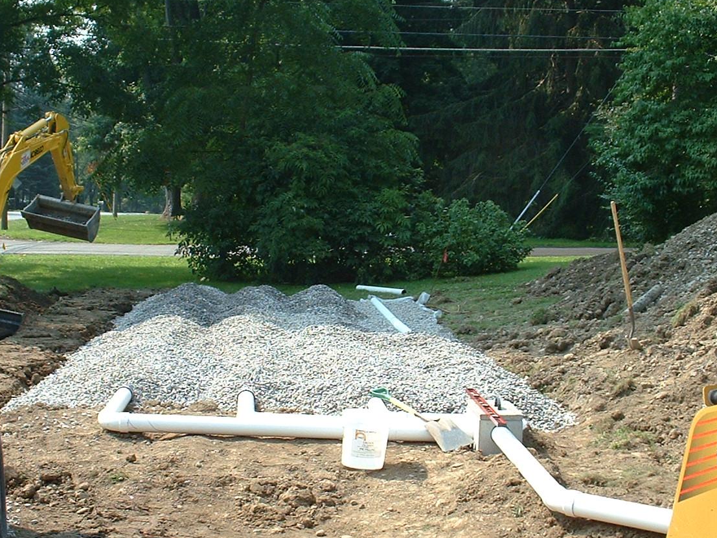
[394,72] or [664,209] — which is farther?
[394,72]

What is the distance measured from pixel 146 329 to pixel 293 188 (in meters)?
9.13

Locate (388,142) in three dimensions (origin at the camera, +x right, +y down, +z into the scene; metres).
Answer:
(0.68, -2.91, 23.39)

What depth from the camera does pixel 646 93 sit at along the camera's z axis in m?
23.7

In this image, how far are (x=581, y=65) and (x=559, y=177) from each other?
424 centimetres

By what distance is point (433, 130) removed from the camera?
40.3 m

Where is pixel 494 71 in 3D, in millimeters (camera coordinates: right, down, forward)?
(5409, -7851, 40767)

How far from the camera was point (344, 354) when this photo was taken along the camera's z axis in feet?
37.6

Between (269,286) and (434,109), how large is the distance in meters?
22.5

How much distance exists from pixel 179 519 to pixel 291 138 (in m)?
16.6

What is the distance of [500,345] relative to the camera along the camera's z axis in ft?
43.8

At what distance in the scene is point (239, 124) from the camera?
22.8m

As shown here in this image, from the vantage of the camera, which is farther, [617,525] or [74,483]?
[74,483]

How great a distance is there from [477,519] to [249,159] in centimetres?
1682

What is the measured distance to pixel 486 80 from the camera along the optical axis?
134ft

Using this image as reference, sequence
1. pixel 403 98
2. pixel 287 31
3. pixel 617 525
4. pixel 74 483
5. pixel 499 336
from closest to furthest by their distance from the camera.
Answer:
pixel 617 525 < pixel 74 483 < pixel 499 336 < pixel 287 31 < pixel 403 98

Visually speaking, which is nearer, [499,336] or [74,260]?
[499,336]

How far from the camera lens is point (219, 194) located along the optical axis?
22.3 metres

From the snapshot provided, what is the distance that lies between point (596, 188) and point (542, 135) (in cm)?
297

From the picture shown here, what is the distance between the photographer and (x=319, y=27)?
22.4 meters

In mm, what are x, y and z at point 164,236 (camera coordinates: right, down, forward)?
(-7557, -1272, 38954)

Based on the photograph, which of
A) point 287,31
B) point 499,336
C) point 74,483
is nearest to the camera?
point 74,483

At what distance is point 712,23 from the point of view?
22738mm
